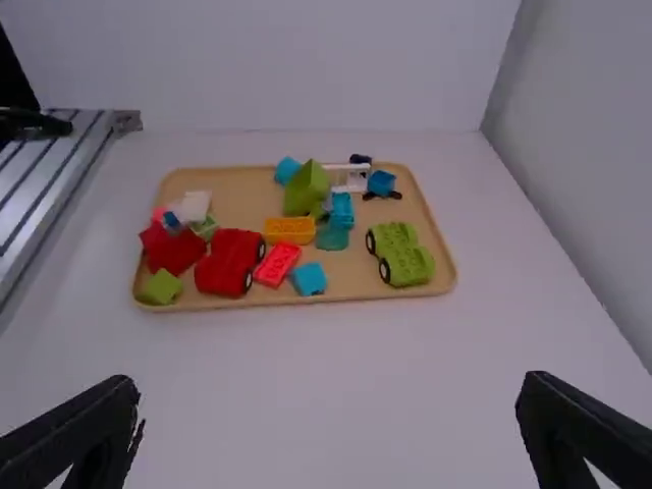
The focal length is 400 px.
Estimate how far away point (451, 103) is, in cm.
72.3
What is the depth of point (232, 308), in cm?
44.2
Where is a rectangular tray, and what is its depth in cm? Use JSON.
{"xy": [248, 196], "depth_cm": 58.0}
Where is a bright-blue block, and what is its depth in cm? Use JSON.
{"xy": [307, 277], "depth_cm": 44.8}
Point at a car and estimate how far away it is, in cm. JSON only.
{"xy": [225, 272], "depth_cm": 44.4}
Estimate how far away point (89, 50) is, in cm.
61.6
